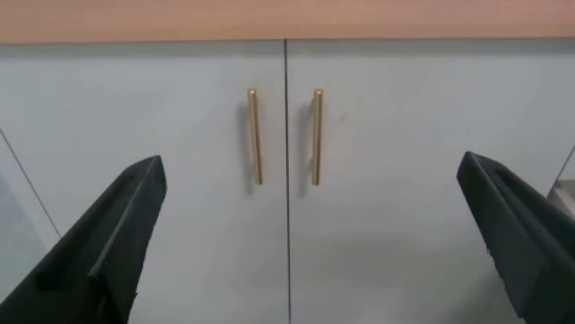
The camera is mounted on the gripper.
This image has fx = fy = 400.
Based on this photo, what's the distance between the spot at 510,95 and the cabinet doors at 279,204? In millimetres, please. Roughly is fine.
359 mm.
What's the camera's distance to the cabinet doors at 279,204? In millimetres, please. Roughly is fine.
647 mm.
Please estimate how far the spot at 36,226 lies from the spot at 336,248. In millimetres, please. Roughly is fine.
526 mm.
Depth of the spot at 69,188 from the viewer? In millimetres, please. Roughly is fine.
630 mm.
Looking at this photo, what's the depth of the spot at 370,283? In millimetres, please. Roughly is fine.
783 mm.
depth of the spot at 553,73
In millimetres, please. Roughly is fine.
504 mm.
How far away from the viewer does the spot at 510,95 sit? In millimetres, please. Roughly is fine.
522 mm.
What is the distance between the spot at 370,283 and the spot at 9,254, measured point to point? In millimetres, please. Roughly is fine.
638 mm.
